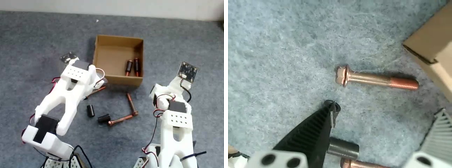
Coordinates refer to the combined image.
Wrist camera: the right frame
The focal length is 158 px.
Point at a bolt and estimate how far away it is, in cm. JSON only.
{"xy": [376, 77], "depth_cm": 14.5}
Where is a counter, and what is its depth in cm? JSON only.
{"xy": [280, 42], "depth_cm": 13.8}
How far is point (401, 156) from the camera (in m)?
0.189
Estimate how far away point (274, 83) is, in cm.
15.5
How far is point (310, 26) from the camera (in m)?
0.132
